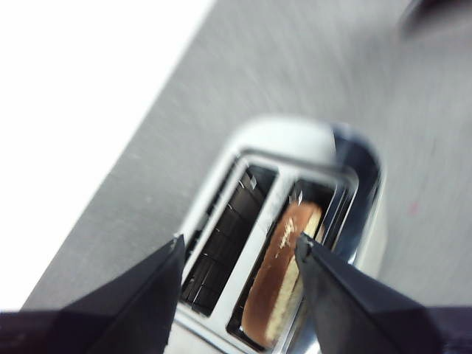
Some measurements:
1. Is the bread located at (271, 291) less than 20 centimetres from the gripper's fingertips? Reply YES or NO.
YES
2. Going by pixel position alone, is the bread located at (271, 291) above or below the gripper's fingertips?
below
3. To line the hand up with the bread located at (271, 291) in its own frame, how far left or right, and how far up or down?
1.9 centimetres to the right; 7.0 centimetres down
